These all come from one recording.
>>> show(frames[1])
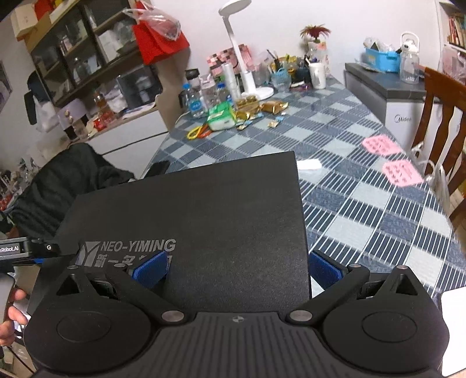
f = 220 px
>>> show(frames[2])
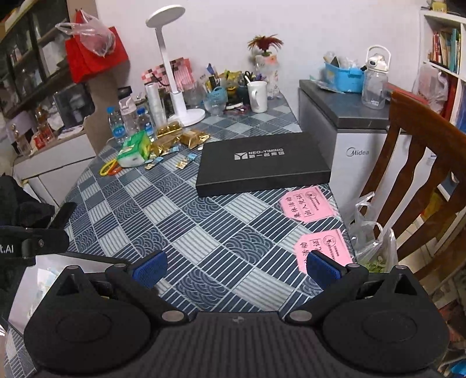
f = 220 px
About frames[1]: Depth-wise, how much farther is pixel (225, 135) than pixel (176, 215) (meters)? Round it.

0.64 m

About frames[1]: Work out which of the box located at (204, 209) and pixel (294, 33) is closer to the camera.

the box located at (204, 209)

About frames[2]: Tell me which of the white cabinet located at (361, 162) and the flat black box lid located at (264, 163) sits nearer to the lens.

the flat black box lid

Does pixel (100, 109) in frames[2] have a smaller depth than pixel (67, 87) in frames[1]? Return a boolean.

true

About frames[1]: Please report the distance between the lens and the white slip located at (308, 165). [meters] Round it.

0.56 m

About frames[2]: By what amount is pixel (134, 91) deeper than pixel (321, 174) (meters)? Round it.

0.61 m

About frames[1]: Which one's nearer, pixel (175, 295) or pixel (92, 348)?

pixel (92, 348)

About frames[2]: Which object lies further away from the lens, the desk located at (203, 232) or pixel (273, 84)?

pixel (273, 84)

